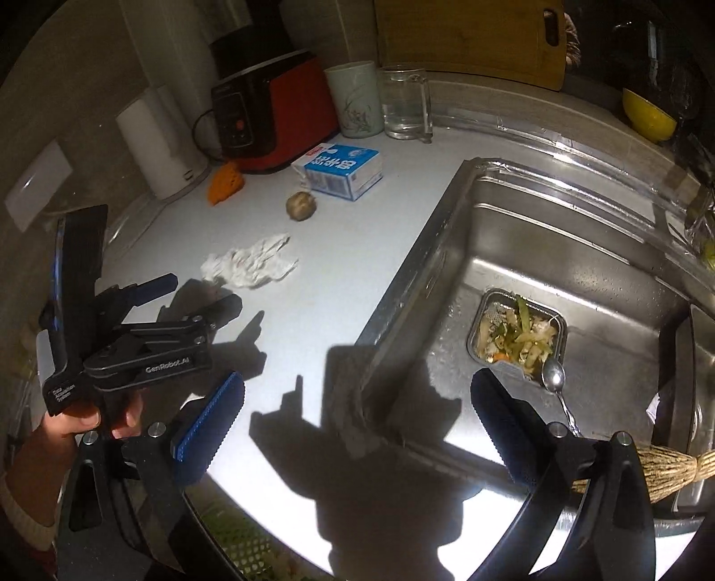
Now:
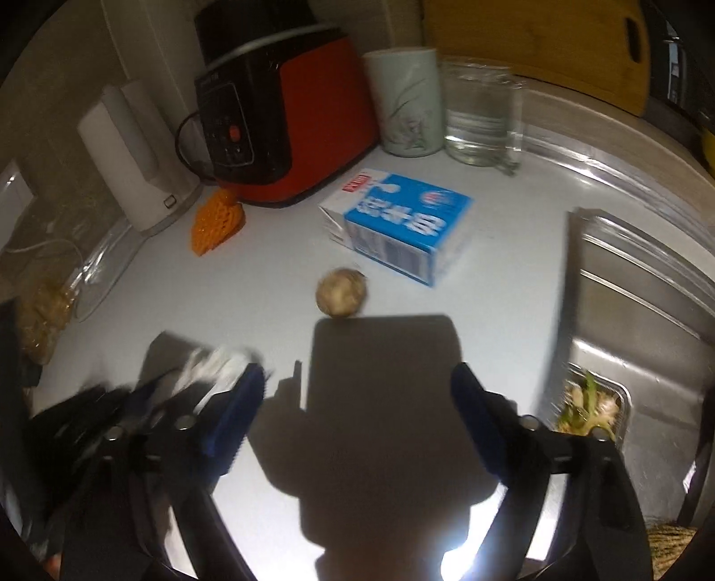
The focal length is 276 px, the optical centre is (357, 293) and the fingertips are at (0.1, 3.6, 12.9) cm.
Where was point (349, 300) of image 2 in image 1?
[302, 205]
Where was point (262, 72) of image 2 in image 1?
[259, 85]
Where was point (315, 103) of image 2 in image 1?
[292, 104]
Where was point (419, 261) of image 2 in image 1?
[343, 184]
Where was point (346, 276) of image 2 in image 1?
[302, 194]
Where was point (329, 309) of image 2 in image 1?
[291, 212]
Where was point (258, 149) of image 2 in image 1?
[256, 135]
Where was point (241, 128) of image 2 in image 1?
[244, 121]
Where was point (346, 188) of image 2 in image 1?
[307, 153]
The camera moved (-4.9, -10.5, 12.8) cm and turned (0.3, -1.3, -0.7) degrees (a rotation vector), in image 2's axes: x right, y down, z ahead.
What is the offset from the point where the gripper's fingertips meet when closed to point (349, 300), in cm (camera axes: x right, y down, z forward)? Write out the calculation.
In image 1: (302, 205)
Lens distortion: too large to triangulate
Depth ≈ 17.6 cm
Right of the camera = (x - centre x) × depth / focal length = (349 - 357) × 17.6 / 276 = -0.5 cm
Down from the camera = (y - centre y) × depth / focal length = (300 - 293) × 17.6 / 276 = 0.4 cm
From the fingertips = (right, down, depth) - fingertips = (-0.5, 0.4, 17.6) - (0.1, 3.6, 12.9) = (-0.6, -3.2, 4.7) cm
Between the fingers? no
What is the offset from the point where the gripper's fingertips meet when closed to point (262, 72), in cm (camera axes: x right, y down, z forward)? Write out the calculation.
In image 1: (259, 85)
Lens distortion: too large to triangulate
Depth ≈ 18.6 cm
Right of the camera ≈ -8.9 cm
Down from the camera ≈ -21.0 cm
From the fingertips = (right, down, depth) - fingertips = (-8.9, -21.0, 18.6) - (0.1, 3.6, 12.9) = (-9.0, -24.6, 5.7) cm
Between the fingers? no
